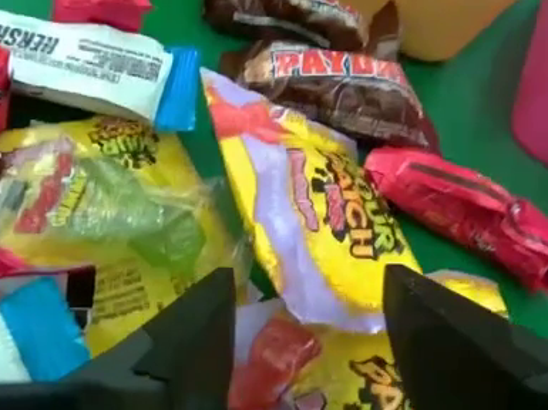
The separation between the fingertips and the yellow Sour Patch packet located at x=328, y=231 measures 1.0 in.
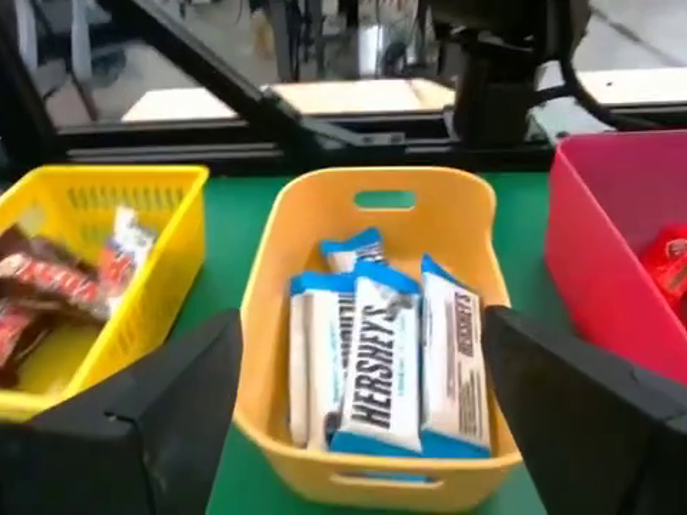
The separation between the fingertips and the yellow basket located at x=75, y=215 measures 9.4 in.
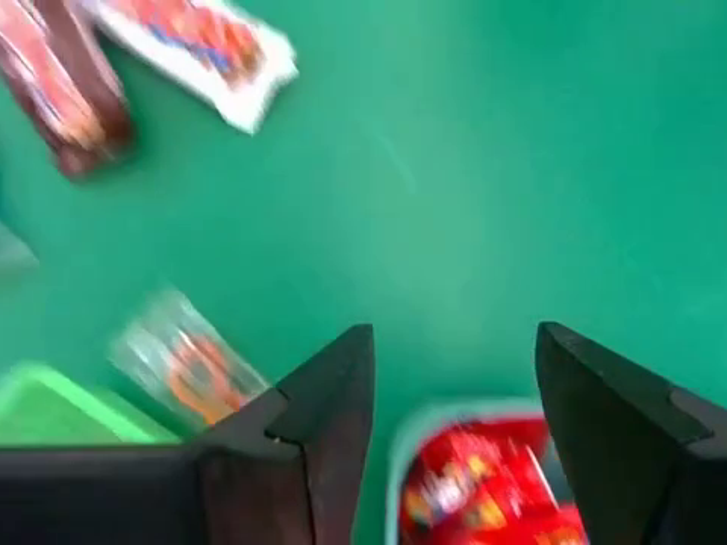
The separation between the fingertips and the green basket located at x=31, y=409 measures 5.4 in.
